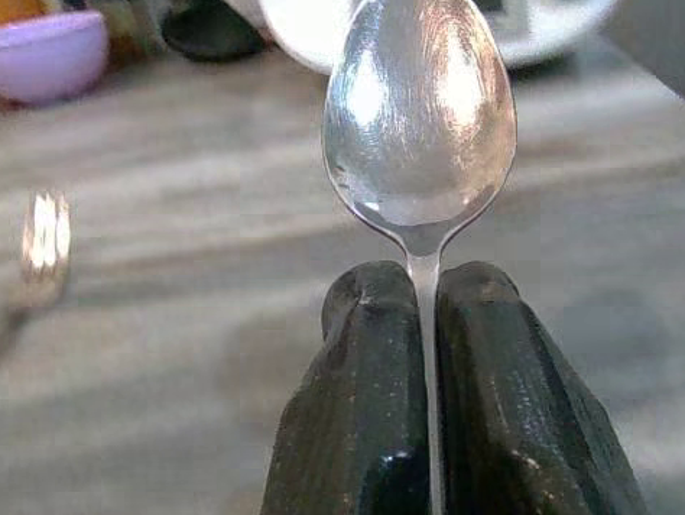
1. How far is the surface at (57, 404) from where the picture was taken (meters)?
0.194
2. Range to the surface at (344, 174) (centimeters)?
12.0
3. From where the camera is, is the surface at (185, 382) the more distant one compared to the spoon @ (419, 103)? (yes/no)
Yes
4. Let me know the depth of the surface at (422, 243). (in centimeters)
11.5
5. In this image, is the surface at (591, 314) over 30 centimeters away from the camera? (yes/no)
No
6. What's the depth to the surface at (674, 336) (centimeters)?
16.8
